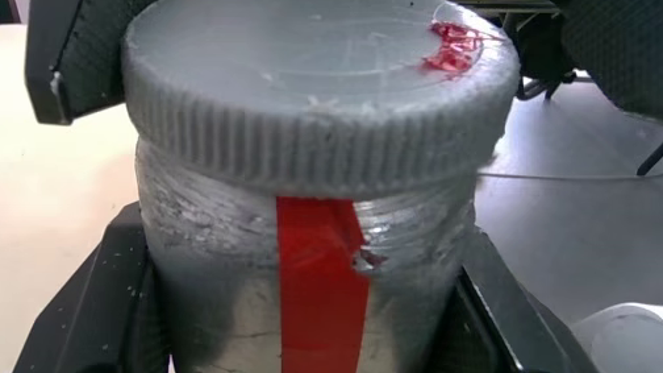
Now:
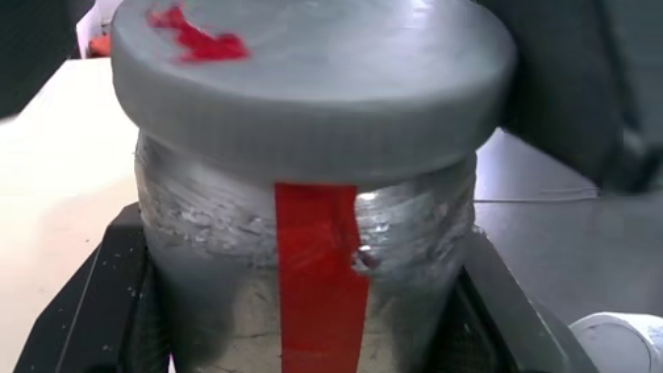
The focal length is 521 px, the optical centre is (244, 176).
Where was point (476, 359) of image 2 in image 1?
on the gripper
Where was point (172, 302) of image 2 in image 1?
on the gripper
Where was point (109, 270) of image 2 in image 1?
on the gripper
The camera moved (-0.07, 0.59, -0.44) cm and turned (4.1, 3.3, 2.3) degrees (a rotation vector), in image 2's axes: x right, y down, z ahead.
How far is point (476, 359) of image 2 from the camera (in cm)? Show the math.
Match in image 1: it moves with the camera, so can't triangulate
Estimated depth ≈ 6.1 cm
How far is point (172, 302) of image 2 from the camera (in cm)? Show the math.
Match in image 1: it moves with the camera, so can't triangulate
Estimated depth ≈ 6.9 cm
